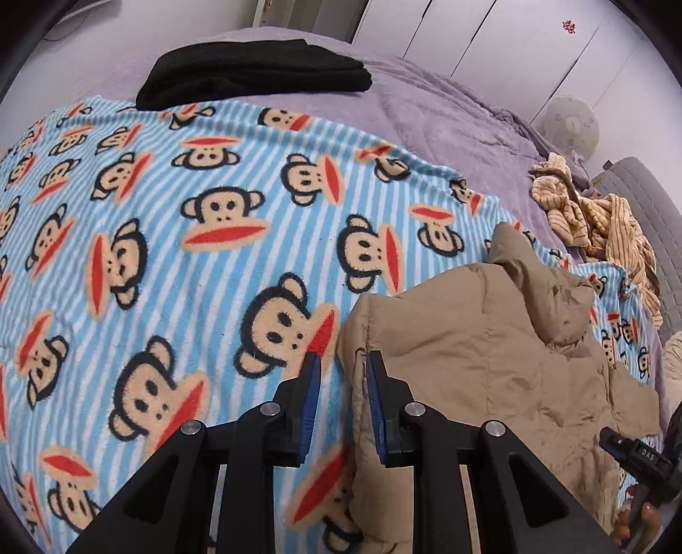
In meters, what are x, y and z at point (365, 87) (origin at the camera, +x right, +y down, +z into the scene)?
(0.050, -0.454, 0.457)

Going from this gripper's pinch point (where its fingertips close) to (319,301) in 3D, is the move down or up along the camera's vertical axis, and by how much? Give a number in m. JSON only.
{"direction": "up", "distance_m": 0.027}

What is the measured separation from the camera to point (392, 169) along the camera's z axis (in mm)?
302

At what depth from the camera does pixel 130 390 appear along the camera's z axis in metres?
0.126

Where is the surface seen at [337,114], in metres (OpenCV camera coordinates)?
(-0.010, -0.297, 0.371)

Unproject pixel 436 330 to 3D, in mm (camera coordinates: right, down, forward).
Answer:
(65, 27, 174)

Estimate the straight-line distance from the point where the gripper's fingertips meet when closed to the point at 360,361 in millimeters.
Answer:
33

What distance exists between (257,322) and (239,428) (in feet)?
0.385

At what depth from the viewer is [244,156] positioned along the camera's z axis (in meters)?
0.251

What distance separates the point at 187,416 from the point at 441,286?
0.222m

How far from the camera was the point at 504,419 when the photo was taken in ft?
0.522

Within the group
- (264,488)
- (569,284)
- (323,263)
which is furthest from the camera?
(569,284)

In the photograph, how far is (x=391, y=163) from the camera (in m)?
0.301

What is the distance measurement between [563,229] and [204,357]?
70.6 centimetres

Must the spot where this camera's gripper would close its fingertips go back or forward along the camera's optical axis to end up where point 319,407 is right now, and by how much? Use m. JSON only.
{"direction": "forward", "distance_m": 0.036}

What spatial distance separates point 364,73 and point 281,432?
24.15 inches

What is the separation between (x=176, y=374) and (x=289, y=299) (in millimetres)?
100

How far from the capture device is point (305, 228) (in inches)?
9.18

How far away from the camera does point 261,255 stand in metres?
0.201

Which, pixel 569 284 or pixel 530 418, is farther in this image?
pixel 569 284

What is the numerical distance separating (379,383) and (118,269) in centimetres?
20.6

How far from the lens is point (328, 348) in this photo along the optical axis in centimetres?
19.0

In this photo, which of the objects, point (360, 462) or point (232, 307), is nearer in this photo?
point (360, 462)

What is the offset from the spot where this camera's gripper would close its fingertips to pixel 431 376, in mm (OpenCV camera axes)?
(59, 22, 31)

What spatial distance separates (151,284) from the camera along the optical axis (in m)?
0.158

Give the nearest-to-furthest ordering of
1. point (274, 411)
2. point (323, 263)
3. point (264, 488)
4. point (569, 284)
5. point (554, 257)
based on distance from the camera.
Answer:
point (264, 488) < point (274, 411) < point (323, 263) < point (569, 284) < point (554, 257)

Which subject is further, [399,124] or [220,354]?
[399,124]
